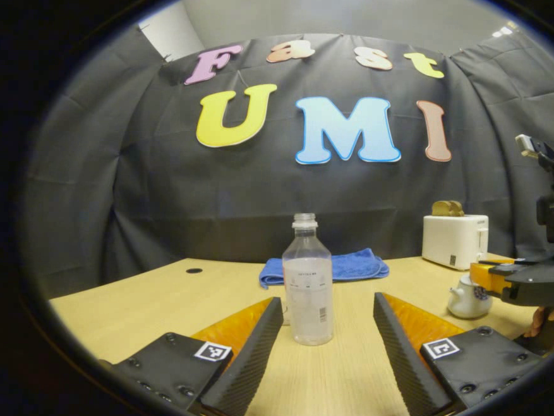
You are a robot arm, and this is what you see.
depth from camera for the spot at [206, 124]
79.2 cm
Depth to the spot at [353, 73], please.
68.4 cm
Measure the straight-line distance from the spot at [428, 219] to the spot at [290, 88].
81.6 cm
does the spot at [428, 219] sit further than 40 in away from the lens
no
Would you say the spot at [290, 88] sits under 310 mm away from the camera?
no
